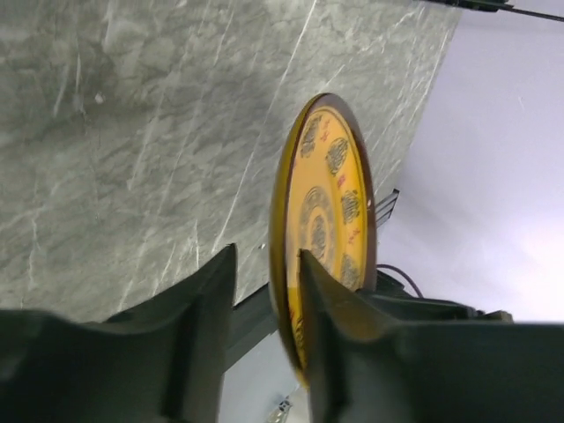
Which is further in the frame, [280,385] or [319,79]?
[280,385]

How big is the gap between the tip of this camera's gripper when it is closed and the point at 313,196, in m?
0.058

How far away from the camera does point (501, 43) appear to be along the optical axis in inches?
21.76

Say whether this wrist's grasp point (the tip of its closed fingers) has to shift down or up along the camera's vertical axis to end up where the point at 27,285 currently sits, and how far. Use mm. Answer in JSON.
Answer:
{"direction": "down", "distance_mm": 23}

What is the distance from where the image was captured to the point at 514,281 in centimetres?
67.6

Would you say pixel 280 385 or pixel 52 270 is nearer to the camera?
pixel 52 270

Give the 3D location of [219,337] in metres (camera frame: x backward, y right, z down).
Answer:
(-0.118, -0.021, 0.043)

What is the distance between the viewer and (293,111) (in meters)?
0.315

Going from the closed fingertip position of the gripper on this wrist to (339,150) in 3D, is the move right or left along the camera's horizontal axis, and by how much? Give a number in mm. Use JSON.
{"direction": "right", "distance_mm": 42}

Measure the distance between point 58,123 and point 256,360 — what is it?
478 millimetres

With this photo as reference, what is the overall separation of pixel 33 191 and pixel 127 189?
0.052 m

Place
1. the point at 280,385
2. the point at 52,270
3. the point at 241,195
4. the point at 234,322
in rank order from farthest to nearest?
the point at 280,385 → the point at 234,322 → the point at 241,195 → the point at 52,270

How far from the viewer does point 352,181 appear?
0.229 m

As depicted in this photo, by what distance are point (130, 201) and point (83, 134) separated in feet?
0.181

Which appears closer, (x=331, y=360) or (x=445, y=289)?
(x=331, y=360)

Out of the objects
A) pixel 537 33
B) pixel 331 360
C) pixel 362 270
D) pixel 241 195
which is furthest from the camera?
pixel 537 33

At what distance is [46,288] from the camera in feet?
0.673

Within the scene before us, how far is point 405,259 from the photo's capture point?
31.68 inches

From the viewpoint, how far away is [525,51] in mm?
539

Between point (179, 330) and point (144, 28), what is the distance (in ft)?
0.554

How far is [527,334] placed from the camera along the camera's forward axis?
3.3 centimetres

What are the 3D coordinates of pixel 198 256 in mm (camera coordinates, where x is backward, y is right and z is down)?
(-308, -73, 38)

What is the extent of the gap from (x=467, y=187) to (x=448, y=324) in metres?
0.721

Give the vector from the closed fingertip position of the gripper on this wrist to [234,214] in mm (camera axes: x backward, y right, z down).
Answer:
(-171, -37, -17)

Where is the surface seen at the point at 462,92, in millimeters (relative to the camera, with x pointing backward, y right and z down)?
(-609, 323, -215)

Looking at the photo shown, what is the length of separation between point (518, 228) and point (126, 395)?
29.39 inches

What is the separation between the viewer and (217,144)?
0.259 m
